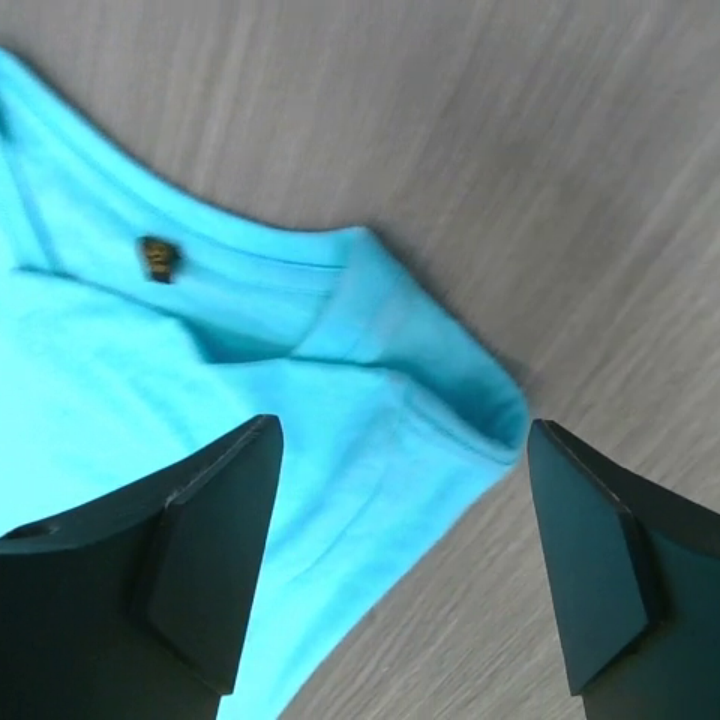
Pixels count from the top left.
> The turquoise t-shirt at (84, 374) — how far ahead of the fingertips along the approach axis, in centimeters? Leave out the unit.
8
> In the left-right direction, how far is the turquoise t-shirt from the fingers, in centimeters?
15 left
